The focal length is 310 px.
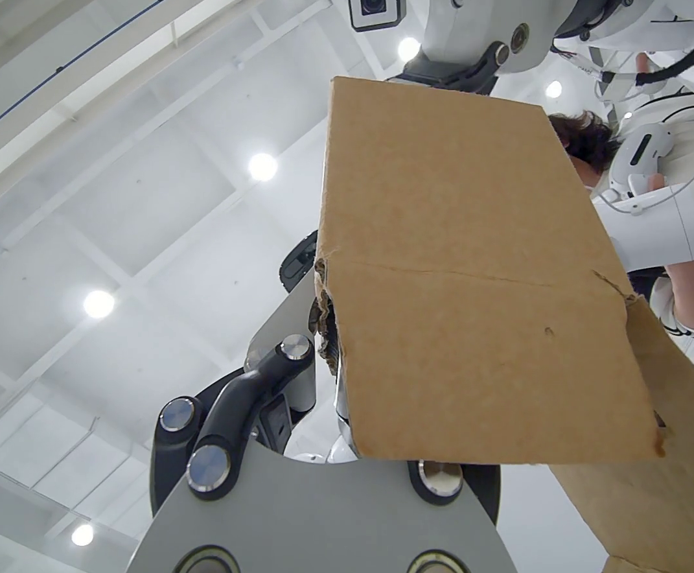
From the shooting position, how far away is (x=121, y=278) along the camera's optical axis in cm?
305.6

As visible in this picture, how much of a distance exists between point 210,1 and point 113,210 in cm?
207.6

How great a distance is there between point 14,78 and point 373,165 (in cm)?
385.0

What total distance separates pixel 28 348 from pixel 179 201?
2.12 m

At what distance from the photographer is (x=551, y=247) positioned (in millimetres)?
96

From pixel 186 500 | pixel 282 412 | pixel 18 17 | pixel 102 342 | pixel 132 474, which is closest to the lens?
pixel 186 500

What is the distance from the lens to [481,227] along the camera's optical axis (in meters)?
0.09

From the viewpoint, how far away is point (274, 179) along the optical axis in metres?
3.11

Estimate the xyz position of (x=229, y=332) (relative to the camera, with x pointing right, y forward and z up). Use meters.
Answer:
(-1.416, 3.680, -0.550)

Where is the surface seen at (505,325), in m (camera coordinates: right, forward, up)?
(0.040, 0.082, -0.010)

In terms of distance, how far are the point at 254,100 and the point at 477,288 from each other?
10.993 ft

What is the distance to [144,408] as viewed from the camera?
3.66 metres

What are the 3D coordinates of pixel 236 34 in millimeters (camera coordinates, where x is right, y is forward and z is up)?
(-1024, 2526, 2278)

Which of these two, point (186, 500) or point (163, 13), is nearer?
point (186, 500)

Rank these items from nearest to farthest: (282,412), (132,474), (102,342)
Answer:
(282,412) → (102,342) → (132,474)

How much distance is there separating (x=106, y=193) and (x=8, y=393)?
2.32m

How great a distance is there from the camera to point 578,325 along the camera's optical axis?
85 mm

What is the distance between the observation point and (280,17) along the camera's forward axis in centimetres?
255.4

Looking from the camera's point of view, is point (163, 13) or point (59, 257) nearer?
point (163, 13)

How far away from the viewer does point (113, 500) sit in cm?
390.6

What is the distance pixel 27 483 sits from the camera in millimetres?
3481

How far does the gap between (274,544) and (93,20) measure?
372.5 cm

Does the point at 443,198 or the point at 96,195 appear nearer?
the point at 443,198
